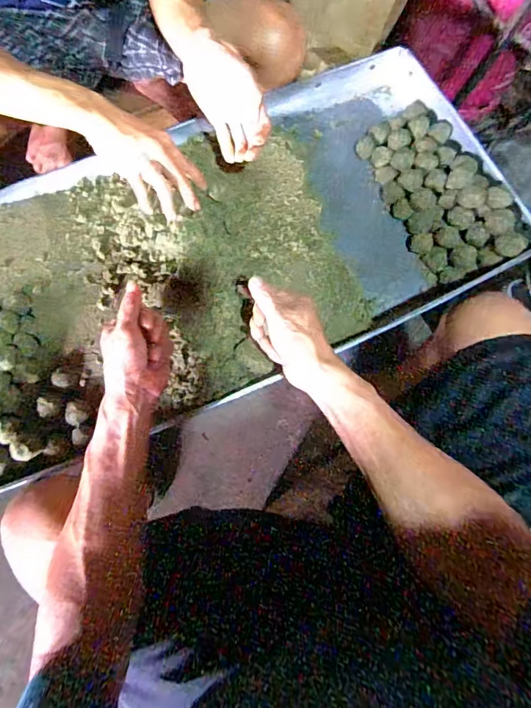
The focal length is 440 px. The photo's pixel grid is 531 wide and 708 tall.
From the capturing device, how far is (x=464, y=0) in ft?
2.531

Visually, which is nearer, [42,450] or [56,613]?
[56,613]

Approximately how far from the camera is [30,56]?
56.3 centimetres

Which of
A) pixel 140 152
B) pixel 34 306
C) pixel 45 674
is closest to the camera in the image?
pixel 45 674

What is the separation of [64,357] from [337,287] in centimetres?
36.0

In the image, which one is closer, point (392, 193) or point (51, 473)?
point (51, 473)

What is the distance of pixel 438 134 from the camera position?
598 millimetres

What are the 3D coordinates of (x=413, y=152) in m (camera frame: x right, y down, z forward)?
(0.206, -0.290, 0.594)

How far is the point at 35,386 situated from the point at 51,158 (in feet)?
1.590

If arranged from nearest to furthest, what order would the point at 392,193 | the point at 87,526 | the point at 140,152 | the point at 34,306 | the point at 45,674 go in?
1. the point at 45,674
2. the point at 87,526
3. the point at 140,152
4. the point at 34,306
5. the point at 392,193

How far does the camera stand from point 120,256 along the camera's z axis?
1.838 feet

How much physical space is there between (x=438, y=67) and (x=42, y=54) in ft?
2.597

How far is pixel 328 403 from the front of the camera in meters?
0.441

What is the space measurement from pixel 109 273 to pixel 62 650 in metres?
0.384

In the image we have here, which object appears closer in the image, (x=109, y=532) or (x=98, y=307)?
(x=109, y=532)

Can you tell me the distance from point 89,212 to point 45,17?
1.019 ft

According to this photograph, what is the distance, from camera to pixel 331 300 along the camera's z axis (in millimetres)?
564

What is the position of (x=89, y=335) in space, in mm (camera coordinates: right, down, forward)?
(-230, -30, 547)

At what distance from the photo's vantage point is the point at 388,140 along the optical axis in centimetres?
61.1

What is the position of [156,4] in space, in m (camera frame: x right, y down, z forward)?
(-0.149, -0.486, 0.506)

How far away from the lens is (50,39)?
563mm

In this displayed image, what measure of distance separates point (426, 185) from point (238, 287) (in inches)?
11.79

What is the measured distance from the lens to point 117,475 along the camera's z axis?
438mm
